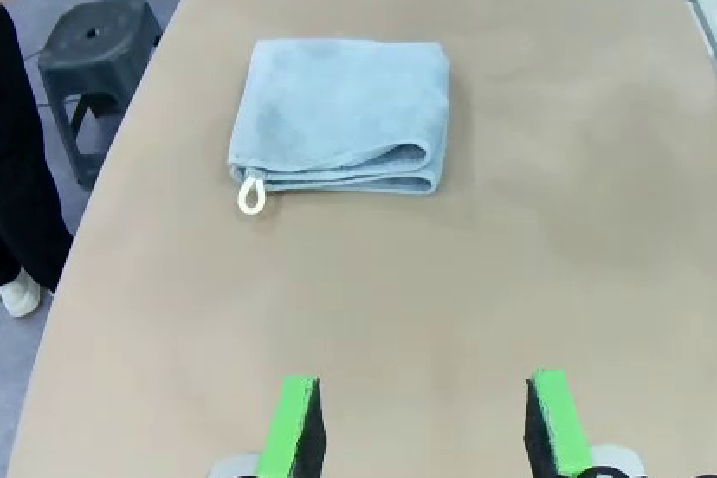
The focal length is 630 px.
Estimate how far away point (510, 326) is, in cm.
44.7
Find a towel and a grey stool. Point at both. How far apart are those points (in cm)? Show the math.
Towel: at (340, 113), depth ~ 55.3 cm
Grey stool: at (92, 61), depth ~ 126.9 cm
Gap in the image plane ~ 74.8 cm
Depth gap = 126.9 - 55.3 = 71.6 cm
Straight-line distance = sqrt(gap in the image plane**2 + depth gap**2) = sqrt(74.8**2 + 71.6**2) = 103.5 cm
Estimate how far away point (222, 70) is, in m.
0.588
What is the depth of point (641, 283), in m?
0.470
